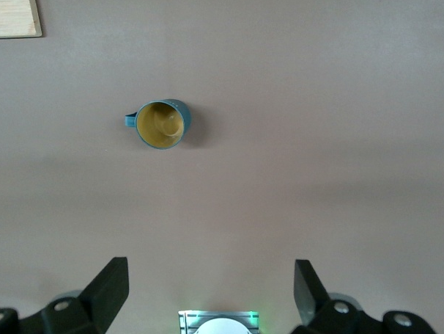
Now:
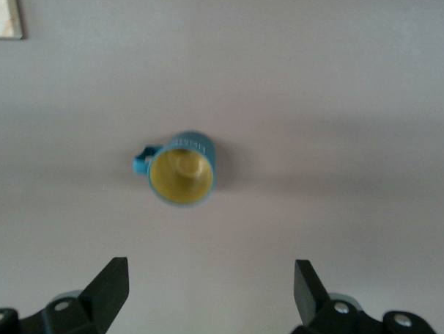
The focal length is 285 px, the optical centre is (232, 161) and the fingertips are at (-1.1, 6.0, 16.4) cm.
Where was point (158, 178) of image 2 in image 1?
[143, 127]
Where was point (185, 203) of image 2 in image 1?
[165, 148]
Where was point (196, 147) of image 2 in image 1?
[170, 103]
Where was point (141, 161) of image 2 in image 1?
[130, 118]
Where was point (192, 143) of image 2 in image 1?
[167, 101]
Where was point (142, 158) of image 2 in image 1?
[132, 116]
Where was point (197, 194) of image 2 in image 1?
[174, 142]
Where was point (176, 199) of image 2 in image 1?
[159, 145]
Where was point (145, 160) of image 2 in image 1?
[133, 116]
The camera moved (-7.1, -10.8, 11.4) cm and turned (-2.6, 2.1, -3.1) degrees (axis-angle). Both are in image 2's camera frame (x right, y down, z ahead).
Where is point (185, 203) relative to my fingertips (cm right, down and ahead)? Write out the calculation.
Same point in image 1: (165, 148)
Lens distortion: small
Corrected for the turn = (165, 148) rotated by (2.6, -2.1, 3.1) degrees = (155, 131)
Disparity in y = 131 - 203 = -72 px
Pixels from centre = 131 - 161 = -30 px
Depth = (focal length * move down - pixels from centre * move ahead) / disparity = (285 * (-10.8) - (-30) * 11.4) / (-72) = (-3078 - (-342)) / (-72) = -2736 / (-72) = 38.0 cm
Right of the camera = (x - centre x) * depth / focal length = (185 - 232) * 38.0 / 285 = -6.3 cm
Down from the camera = (y - centre y) * depth / focal length = (203 - 161) * 38.0 / 285 = 5.6 cm
Offset = (right, down, depth) - fingertips = (-6.3, 5.6, 38.0) - (-1.1, 6.0, 16.4) = (-5.2, -0.4, 21.6) cm
Would closing now pinch that exact spot? no
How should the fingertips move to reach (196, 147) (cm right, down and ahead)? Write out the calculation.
Same point in image 1: (170, 103)
Lens distortion: small
Corrected for the turn = (170, 103) rotated by (2.6, -2.1, 3.1) degrees = (162, 85)
Disparity in y = 85 - 147 = -62 px
Pixels from centre = 85 - 161 = -76 px
Depth = (focal length * move down - pixels from centre * move ahead) / disparity = (285 * (-10.8) - (-76) * 11.4) / (-62) = (-3078 - (-866.4)) / (-62) = -2211.6 / (-62) = 35.7 cm
Right of the camera = (x - centre x) * depth / focal length = (196 - 232) * 35.7 / 285 = -4.5 cm
Down from the camera = (y - centre y) * depth / focal length = (147 - 161) * 35.7 / 285 = -1.8 cm
Offset = (right, down, depth) - fingertips = (-4.5, -1.8, 35.7) - (-1.1, 6.0, 16.4) = (-3.4, -7.8, 19.3) cm
Would closing now pinch that exact spot? no
